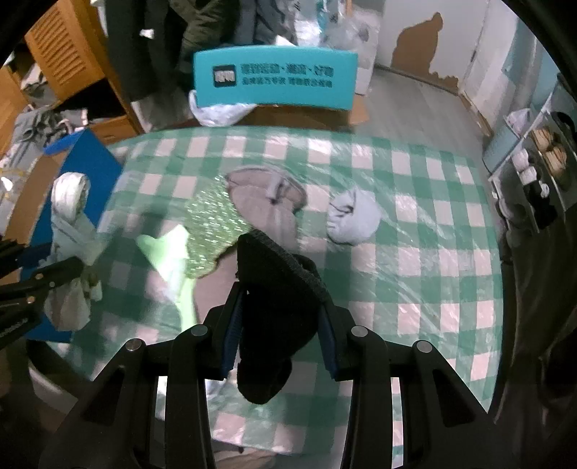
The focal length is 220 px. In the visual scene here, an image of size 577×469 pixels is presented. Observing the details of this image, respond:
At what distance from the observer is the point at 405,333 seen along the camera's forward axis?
207mm

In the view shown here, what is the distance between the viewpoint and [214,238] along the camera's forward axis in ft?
0.62

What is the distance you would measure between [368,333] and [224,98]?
50.3cm

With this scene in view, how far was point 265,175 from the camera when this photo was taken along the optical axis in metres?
0.22

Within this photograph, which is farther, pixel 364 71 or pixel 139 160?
pixel 364 71

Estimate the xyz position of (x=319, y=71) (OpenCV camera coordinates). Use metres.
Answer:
(0.067, -0.327, 0.359)

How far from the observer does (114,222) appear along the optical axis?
0.25m

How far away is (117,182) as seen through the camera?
11.07 inches

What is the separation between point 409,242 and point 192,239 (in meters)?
0.25

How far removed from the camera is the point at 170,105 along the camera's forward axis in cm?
64.1

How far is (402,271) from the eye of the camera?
0.779ft

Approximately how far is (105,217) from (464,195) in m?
0.54

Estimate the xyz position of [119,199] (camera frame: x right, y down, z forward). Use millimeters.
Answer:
(-253, -53, 261)

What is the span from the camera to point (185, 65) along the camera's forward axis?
0.35 m

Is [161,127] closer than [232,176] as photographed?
No

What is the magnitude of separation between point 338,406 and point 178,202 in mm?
314
